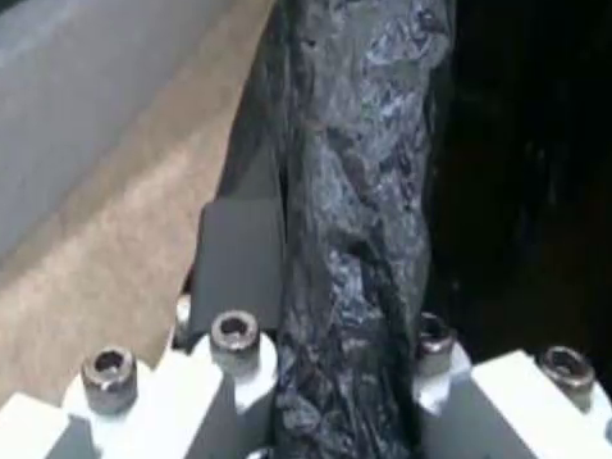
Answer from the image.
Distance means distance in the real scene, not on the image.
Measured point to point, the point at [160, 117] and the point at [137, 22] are 11.6 cm apart.
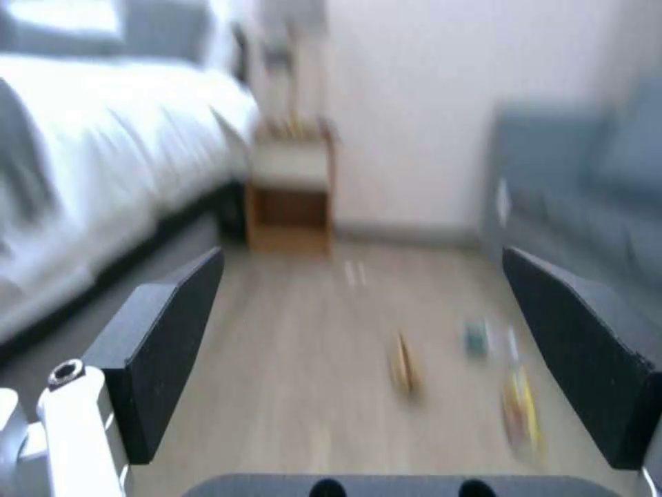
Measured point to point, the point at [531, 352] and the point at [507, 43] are 122.2 cm apart.
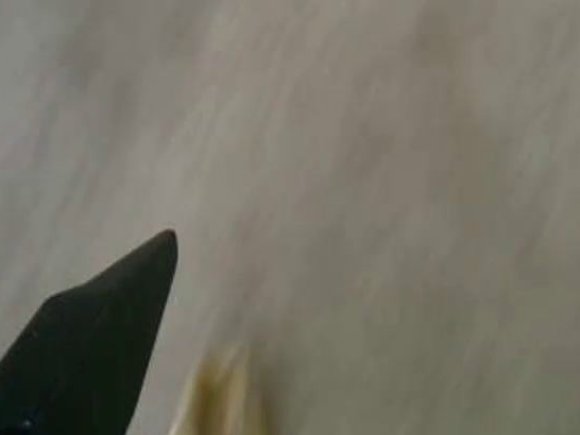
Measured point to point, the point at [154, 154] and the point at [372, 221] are 16.5 cm apart.
